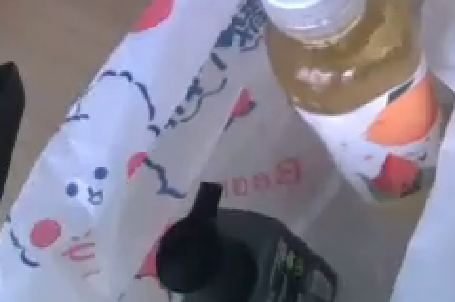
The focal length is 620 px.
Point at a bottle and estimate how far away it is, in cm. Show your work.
Position in the image: (351, 67)
Opposite edges: (282, 87), (417, 44)
Apparent size = sqrt((417 - 282)^2 + (87 - 44)^2) = 142 px
Real size: about 5.6 cm
Distance from the camera = focal length * real size / apparent size = 620 * 5.6 / 142 = 24.5 cm
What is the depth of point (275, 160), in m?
0.369
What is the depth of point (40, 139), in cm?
50.4
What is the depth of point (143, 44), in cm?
23.6
